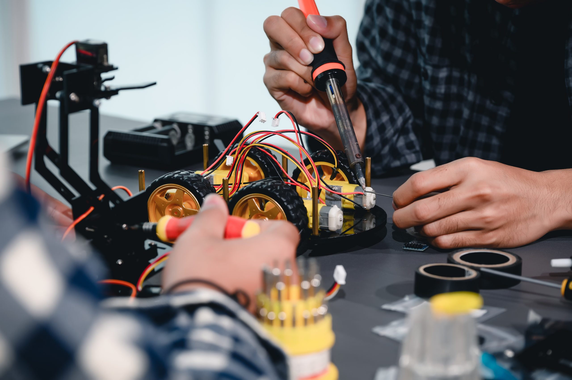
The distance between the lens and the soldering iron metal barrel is 79.6 cm.
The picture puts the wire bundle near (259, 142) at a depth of 73.1 cm.
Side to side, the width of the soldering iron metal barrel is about 1.3 cm.
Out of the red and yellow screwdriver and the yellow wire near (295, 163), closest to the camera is the red and yellow screwdriver.
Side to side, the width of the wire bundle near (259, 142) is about 6.5 cm.
